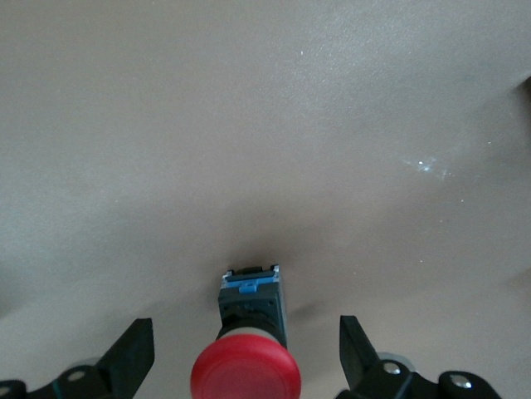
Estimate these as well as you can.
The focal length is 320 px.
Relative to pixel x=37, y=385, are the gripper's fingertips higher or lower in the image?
higher

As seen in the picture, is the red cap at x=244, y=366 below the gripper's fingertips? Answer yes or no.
yes

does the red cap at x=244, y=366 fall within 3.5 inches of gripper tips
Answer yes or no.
yes

